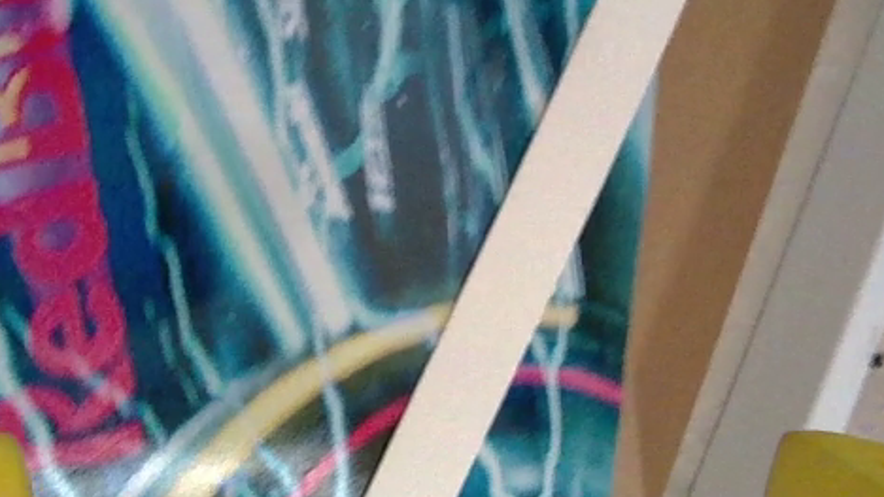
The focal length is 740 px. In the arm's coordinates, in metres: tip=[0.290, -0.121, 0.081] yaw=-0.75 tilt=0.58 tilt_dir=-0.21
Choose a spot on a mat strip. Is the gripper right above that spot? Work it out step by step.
Mat strip: at (552, 208)
Where the gripper would land: (242, 327)
Error right in the image ≈ 0.076 m
Error up in the image ≈ 0.016 m
Image right, in the arm's axes = (cos(yaw), sin(yaw)) = (cos(-0.75), sin(-0.75)) = (0.732, -0.682)
Image up, in the arm's axes = (-sin(yaw), cos(yaw)) = (0.682, 0.732)
Move = error right × image right + error up × image up = 0.076 × (0.732, -0.682) + 0.016 × (0.682, 0.732) = (0.067, -0.040) m
Goal = tip + move = (0.290, -0.121) + (0.067, -0.040) = (0.357, -0.161) m
Distance to move = √(0.067² + (-0.040)²) = 0.078 m
Lined up (within 0.02 m)? 0.078 ≥ 0.02, so no
